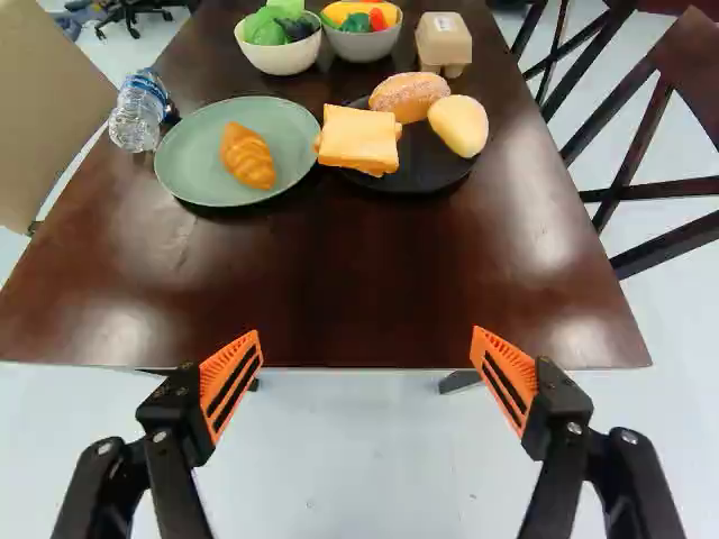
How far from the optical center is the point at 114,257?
13.65 inches

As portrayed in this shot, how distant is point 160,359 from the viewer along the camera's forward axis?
11.32 inches

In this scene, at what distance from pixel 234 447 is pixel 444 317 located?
88.4cm

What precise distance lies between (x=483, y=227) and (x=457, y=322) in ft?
0.478

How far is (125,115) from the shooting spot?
1.311 feet

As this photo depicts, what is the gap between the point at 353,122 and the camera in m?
0.395

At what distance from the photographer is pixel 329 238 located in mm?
359

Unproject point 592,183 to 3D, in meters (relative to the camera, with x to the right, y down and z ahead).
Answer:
(1.171, -0.515, 1.387)

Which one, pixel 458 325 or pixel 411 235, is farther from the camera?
pixel 411 235

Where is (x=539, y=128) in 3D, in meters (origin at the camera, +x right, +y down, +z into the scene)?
(0.294, -0.265, 0.459)

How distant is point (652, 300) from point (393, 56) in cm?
135.8

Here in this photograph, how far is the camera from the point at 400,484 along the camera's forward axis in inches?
31.72

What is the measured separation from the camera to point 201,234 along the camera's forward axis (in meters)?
0.363

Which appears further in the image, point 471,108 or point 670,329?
point 670,329

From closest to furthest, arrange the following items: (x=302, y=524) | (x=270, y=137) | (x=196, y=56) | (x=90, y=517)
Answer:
(x=90, y=517), (x=270, y=137), (x=196, y=56), (x=302, y=524)

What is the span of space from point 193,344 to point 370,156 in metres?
0.320

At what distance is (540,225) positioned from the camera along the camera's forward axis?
365mm

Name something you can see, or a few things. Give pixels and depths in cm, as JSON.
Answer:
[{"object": "green plate", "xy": [182, 167], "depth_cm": 41.2}]
